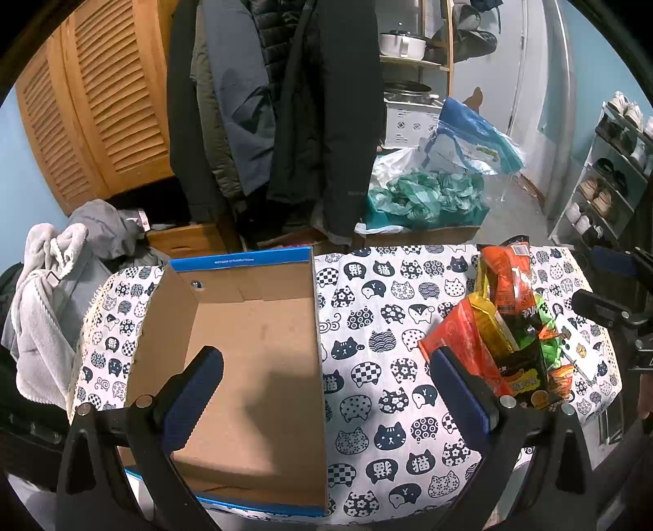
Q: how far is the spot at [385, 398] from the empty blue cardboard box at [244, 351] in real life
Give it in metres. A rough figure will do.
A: 0.22
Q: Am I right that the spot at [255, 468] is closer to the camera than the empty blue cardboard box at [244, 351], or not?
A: yes
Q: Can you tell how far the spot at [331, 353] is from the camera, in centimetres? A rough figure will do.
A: 35
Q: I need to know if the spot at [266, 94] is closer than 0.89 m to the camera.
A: yes
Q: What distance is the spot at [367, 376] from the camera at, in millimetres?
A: 311
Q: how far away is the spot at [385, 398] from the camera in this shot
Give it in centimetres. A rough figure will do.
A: 29
